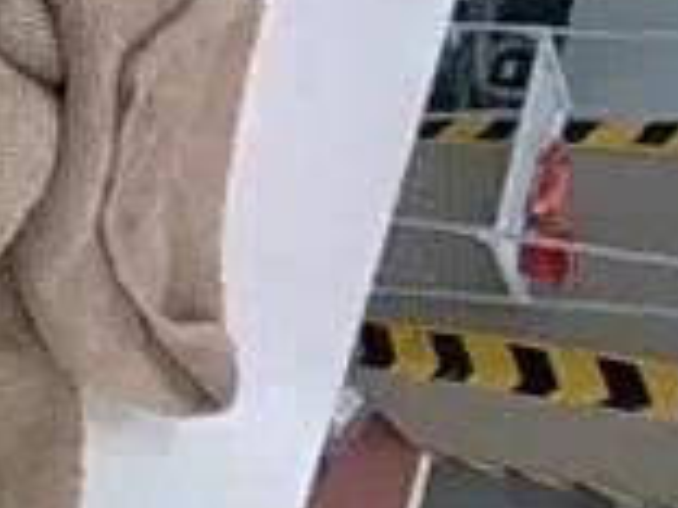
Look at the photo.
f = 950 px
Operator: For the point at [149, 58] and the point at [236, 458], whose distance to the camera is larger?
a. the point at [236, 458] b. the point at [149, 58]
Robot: a
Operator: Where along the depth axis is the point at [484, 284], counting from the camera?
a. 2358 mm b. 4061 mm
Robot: a
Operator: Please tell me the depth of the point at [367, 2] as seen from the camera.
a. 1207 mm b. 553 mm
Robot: b
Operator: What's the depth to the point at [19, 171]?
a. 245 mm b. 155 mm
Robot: a
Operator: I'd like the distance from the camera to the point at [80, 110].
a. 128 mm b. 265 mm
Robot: b
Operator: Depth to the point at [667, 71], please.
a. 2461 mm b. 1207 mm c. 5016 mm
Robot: a
